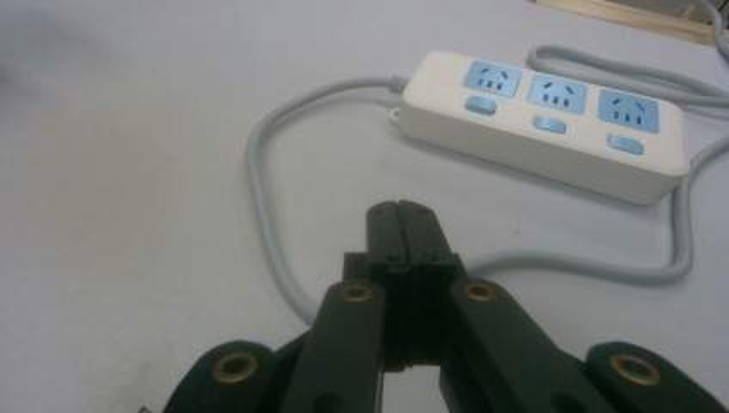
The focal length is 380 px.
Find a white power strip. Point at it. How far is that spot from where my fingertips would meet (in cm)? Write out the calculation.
Where the fingertips would meet: at (393, 228), depth ≈ 11.2 cm
White power strip: at (594, 136), depth ≈ 21.5 cm
Ahead = object depth − fingertip depth = 21.5 − 11.2 = 10.3 cm
Right of the fingertips ≈ 12.4 cm
Down from the fingertips ≈ -4.7 cm
Total distance = √(ahead² + right² + down²) = √(10.3² + 12.4² + (-4.7)²) = 16.8 cm
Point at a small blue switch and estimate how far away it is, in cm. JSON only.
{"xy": [478, 104], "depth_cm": 23.0}
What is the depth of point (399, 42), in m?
0.332
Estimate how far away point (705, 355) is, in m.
0.170
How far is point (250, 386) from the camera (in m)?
0.053
